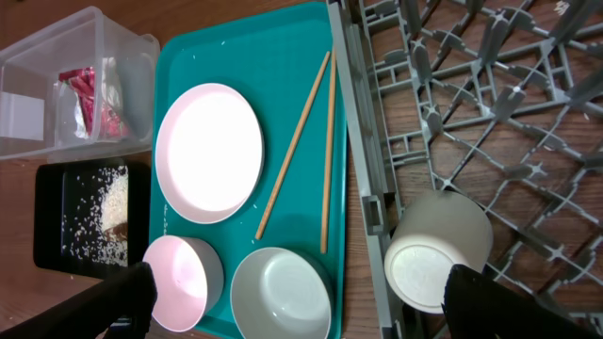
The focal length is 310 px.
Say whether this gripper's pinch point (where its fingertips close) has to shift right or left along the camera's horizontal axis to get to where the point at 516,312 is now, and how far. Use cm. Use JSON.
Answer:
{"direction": "right", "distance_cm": 4.7}

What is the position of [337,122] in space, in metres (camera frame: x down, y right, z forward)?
(-0.051, 0.044, 0.342)

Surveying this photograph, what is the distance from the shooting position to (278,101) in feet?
1.25

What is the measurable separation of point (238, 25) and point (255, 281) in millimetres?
325

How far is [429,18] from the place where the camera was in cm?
30.1

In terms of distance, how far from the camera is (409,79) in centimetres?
29.8

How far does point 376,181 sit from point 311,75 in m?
0.17

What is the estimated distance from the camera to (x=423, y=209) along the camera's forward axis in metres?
0.24

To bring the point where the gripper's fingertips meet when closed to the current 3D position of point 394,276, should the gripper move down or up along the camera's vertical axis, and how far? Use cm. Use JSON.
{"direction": "down", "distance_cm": 3.9}

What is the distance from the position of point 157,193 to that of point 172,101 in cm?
14.2

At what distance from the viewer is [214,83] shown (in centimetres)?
39.8

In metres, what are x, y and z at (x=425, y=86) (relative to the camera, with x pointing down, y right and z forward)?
(-0.078, 0.121, 0.291)

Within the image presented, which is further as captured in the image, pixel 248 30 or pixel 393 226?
pixel 248 30

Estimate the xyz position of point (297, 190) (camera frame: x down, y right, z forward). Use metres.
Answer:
(0.027, -0.002, 0.363)

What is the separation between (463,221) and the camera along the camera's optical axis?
0.715 feet

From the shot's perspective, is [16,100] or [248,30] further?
[16,100]

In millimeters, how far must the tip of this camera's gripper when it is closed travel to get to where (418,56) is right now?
210

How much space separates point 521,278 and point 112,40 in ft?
1.76

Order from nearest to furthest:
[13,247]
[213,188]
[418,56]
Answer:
[418,56]
[213,188]
[13,247]

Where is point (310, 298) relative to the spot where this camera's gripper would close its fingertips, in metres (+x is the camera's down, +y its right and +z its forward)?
(0.113, 0.013, 0.251)

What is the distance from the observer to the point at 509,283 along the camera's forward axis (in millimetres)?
266

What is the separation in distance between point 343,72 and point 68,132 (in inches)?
22.99

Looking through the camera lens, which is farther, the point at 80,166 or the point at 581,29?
the point at 80,166

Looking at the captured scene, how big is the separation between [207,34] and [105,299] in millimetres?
423

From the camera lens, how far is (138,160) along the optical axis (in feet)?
1.61

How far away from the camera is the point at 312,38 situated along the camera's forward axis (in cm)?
36.3

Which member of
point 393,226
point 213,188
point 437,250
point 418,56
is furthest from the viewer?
point 213,188
